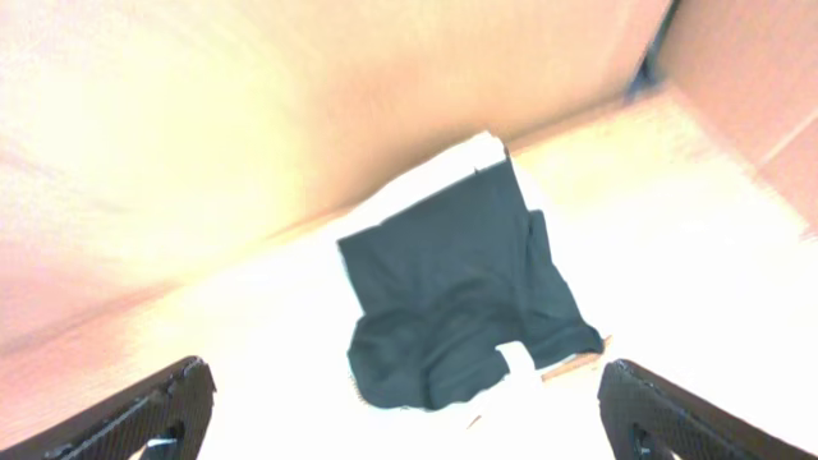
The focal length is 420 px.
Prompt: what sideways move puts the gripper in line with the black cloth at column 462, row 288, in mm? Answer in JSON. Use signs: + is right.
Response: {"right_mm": 56}

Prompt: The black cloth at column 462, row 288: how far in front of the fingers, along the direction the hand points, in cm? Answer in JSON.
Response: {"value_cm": 28.8}

